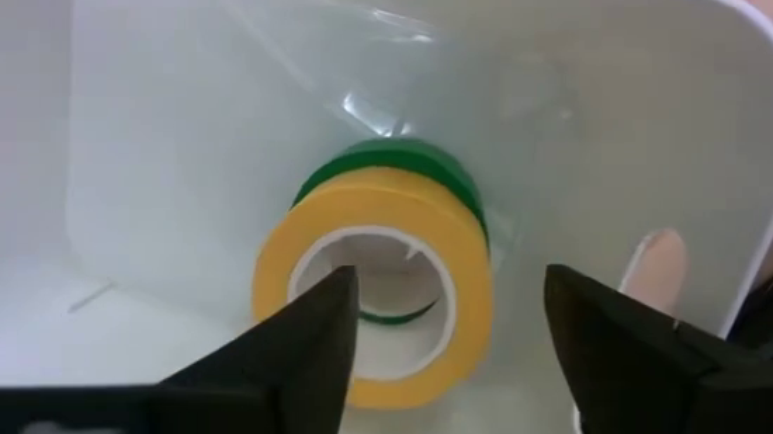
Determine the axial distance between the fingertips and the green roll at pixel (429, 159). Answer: 3.6 cm
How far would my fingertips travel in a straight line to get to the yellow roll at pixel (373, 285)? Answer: 5.8 cm
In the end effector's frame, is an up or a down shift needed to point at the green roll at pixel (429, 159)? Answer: up
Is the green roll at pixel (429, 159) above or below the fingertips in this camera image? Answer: above
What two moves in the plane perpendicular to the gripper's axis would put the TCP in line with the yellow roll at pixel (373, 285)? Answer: 2.7 cm to the left, 2.4 cm down
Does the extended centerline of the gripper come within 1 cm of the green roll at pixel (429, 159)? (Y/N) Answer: N
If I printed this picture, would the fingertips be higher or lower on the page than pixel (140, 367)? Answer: higher
